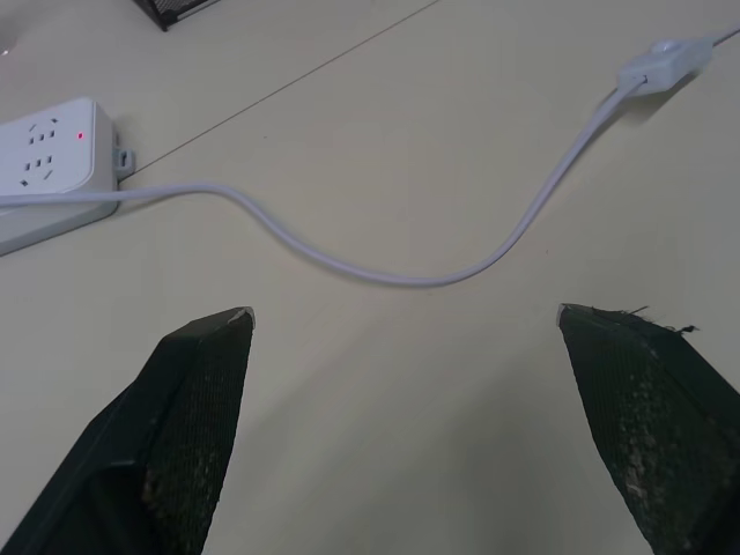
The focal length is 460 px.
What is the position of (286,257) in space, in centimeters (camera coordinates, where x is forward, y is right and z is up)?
(22.4, -4.1, 1.1)

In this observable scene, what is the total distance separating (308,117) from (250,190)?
65 mm

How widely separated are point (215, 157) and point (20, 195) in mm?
105

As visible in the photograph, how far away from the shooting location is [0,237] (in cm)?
25.0

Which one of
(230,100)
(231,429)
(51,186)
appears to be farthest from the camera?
(230,100)

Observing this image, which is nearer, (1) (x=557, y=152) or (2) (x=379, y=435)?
(2) (x=379, y=435)

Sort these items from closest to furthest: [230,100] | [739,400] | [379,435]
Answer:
1. [739,400]
2. [379,435]
3. [230,100]

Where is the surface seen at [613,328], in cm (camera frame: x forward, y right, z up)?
(8.0, 4.3, -0.9)

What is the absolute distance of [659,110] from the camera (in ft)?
0.770

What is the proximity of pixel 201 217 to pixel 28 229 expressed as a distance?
0.321ft

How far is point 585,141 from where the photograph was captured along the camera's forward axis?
0.230 metres

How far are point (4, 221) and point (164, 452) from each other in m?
0.256

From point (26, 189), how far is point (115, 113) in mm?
105

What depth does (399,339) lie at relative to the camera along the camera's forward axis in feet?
0.615

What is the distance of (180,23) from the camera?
38.5 cm

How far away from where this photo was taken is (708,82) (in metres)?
0.239

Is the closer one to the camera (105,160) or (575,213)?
(575,213)

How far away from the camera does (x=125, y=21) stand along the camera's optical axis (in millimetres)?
404

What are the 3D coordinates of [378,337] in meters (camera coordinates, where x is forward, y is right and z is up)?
(0.190, 0.004, -0.024)

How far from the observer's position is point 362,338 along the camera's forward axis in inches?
7.50

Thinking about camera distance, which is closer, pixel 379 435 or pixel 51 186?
pixel 379 435

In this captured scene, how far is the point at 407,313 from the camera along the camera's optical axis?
0.195m
